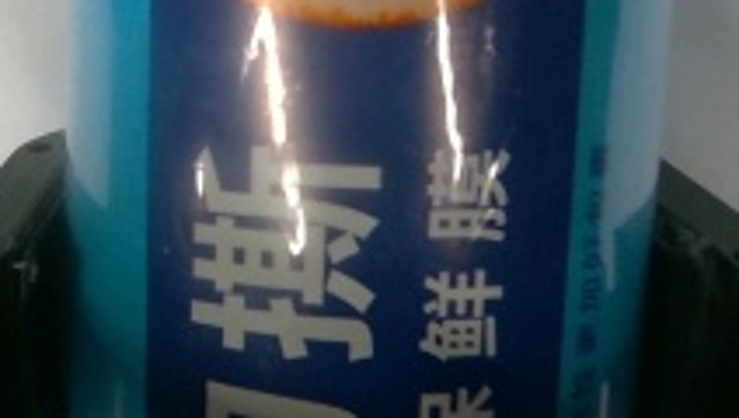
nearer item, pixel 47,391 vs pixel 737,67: pixel 47,391
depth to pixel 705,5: 4.5 inches
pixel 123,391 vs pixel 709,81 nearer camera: pixel 123,391
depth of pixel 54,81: 4.3 inches
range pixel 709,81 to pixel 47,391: 3.9 inches
